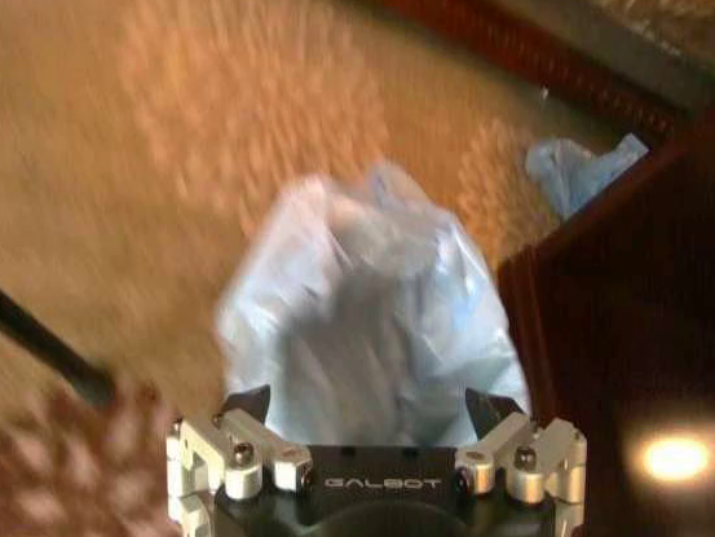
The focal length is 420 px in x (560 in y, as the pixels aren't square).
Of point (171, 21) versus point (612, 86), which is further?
point (612, 86)

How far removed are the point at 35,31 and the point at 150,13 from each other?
15.5 centimetres

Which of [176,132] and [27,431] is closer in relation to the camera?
[27,431]

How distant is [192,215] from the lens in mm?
558

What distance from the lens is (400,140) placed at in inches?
30.71

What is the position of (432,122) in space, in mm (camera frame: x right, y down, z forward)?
(148, -218, 835)

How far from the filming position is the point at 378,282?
1.067 feet

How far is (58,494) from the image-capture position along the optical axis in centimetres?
39.8

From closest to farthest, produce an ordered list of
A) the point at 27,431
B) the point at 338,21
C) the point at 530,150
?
the point at 27,431, the point at 338,21, the point at 530,150

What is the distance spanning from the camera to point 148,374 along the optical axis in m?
0.471

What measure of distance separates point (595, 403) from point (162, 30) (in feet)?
2.508

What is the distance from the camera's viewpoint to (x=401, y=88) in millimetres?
829

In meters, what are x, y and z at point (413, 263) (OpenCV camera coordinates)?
(0.043, -0.003, 0.329)

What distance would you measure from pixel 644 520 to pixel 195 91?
755 millimetres

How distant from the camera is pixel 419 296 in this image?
34.6cm

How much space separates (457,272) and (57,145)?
1.647 feet

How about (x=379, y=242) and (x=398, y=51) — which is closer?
(x=379, y=242)

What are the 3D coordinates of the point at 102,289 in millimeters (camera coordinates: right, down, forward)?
(-296, 18, 481)

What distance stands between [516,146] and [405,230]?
0.697m

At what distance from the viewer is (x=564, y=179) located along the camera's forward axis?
88.9cm

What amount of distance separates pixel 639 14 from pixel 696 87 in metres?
0.362

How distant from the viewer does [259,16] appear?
2.414 feet

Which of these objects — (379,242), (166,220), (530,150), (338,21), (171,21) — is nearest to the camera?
(379,242)
